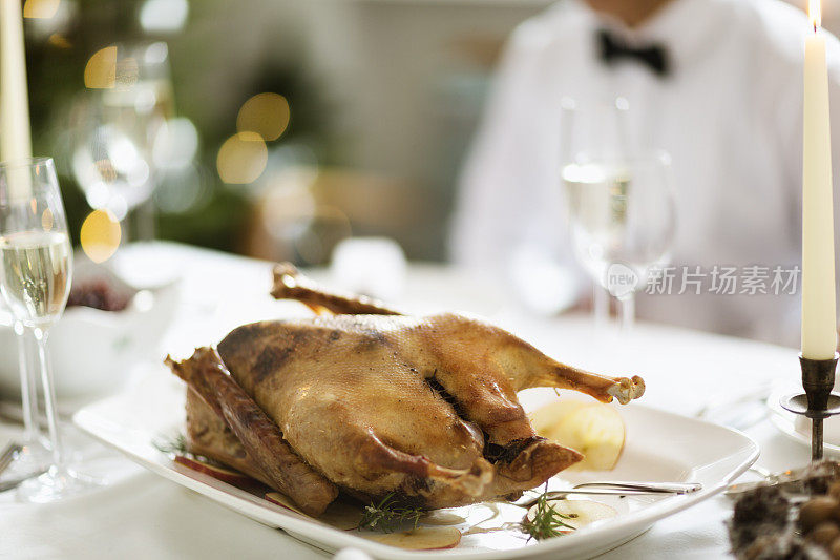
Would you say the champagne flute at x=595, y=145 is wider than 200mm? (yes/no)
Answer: No.
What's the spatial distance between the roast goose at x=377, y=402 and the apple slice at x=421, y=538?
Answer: My estimate is 93mm.
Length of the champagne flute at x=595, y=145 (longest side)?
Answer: 221mm, roughly.
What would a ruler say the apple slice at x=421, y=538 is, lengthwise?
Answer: Probably 62mm.
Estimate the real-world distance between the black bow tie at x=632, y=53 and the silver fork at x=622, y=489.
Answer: It's about 1240mm.
